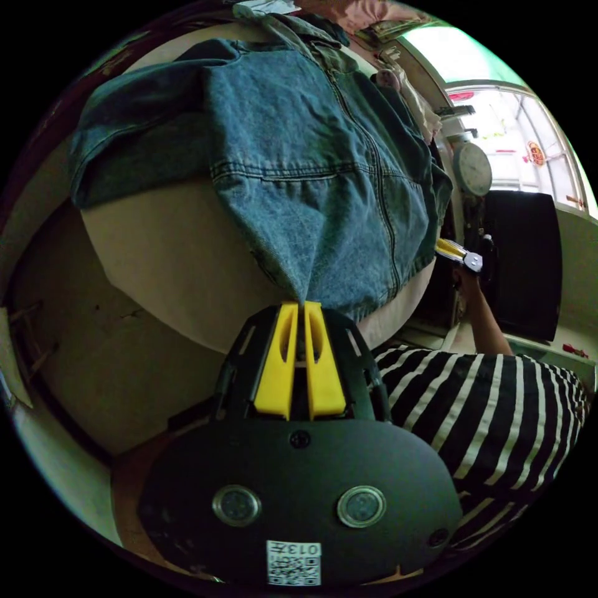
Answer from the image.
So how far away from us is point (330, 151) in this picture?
Somewhere near 16.0cm.
